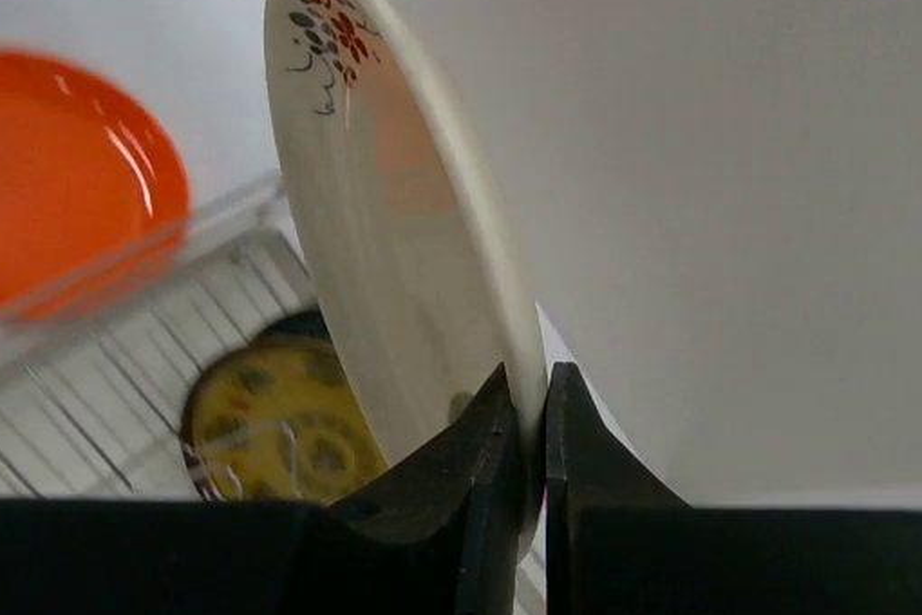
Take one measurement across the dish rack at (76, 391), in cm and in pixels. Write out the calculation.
Physical size ≈ 13.1 cm
Edges: (90, 263), (195, 478)
Size in pixels = √((195 − 90)² + (478 − 263)²) = 239 px
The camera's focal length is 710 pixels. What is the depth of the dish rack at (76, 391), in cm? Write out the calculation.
Distance = focal length × physical size / size in pixels = 710 × 13.1 / 239 = 38.9 cm
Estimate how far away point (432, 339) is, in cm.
20.2
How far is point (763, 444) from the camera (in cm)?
63.0
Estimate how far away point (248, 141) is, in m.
0.487
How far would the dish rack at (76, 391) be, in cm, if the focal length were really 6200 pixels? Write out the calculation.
Distance = focal length × physical size / size in pixels = 6200 × 13.1 / 239 = 339.8 cm
